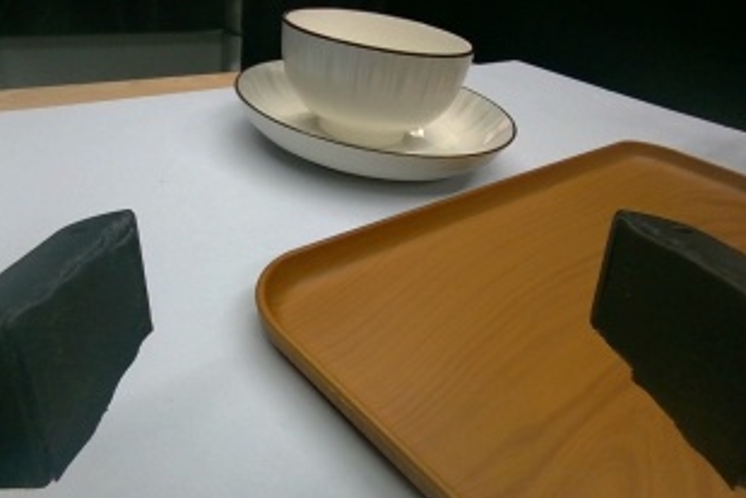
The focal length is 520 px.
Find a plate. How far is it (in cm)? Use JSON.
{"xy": [431, 159], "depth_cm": 27.2}
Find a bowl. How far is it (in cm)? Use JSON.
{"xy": [374, 66], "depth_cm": 27.2}
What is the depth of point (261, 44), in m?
1.944
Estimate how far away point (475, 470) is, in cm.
14.8
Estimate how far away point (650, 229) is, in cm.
8.5
